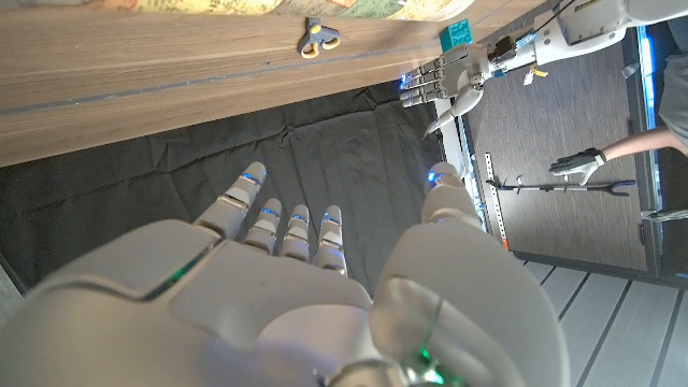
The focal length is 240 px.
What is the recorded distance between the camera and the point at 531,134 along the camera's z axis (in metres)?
1.725

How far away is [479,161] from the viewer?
2.153 m

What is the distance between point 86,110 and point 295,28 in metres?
0.370

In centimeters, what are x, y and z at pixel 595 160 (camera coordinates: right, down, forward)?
(150.1, -21.0, 139.8)

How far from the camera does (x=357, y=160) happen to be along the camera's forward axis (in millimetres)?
1034

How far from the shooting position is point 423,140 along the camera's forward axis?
46.39 inches

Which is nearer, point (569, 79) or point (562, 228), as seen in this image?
point (569, 79)

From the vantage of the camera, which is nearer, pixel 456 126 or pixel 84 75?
pixel 84 75

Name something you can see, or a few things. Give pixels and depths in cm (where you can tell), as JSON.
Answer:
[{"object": "map", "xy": [204, 8]}, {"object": "dark rod", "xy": [559, 187], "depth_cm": 170.0}, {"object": "black curtain", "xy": [215, 161], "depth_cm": 76.9}, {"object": "wooden table", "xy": [141, 59], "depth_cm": 32.7}]

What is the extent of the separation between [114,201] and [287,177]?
1.622ft

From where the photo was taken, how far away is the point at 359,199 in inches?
41.67

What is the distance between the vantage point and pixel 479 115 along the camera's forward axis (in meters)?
1.981

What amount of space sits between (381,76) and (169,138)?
28.02 inches

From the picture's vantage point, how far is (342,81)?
0.752 metres

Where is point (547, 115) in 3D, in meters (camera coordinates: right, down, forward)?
(1.397, -0.519, 1.597)

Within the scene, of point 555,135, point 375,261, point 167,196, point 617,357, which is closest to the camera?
point 167,196

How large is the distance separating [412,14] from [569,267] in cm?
248.4

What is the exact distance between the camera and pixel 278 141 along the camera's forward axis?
0.863 meters
